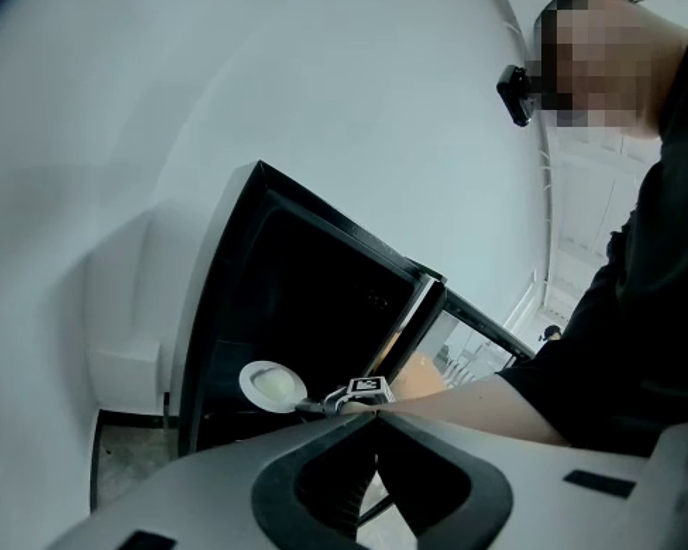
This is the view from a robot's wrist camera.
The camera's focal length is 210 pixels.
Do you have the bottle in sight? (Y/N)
N

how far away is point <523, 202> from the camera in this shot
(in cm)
153.2

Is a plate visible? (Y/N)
Y

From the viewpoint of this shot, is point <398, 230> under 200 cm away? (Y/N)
Y

